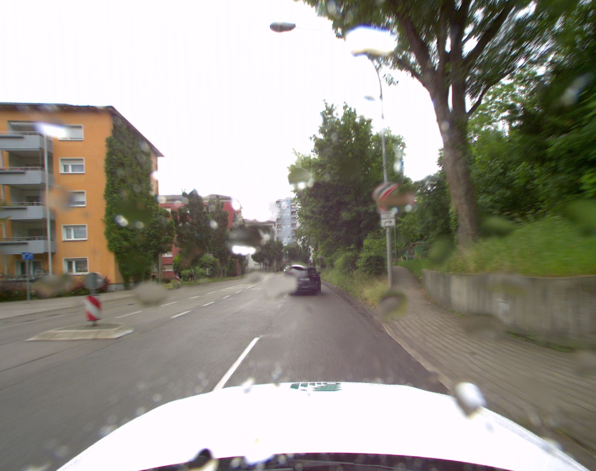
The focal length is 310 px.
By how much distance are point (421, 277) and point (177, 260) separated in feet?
144

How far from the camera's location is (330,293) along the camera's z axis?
1580cm

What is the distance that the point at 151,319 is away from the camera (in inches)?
351

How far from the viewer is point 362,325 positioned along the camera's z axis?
24.6ft

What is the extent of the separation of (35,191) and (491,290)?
3465 cm

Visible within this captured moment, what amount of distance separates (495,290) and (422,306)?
9.59ft

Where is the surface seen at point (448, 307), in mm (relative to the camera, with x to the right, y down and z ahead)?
(4103, 1948, 8078)

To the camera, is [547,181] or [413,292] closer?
[547,181]

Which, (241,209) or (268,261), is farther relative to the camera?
(268,261)

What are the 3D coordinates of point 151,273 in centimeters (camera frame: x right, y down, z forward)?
(-1410, 370, 3027)

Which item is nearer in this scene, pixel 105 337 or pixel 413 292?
pixel 105 337

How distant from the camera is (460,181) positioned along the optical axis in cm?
887

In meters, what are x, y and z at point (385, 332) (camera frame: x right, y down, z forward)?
(2.00, 2.18, 6.74)

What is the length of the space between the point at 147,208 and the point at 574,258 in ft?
116

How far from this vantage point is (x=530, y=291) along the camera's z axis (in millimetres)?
5144

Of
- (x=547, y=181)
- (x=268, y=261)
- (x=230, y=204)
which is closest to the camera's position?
(x=547, y=181)

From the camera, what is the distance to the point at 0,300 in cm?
2065

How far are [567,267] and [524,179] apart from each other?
19.6 feet

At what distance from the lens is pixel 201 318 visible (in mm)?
9104

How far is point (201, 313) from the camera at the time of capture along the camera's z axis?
33.9ft

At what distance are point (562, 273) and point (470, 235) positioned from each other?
4.26 meters

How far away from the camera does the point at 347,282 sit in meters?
18.2

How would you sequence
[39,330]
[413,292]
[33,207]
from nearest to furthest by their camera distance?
[39,330]
[413,292]
[33,207]
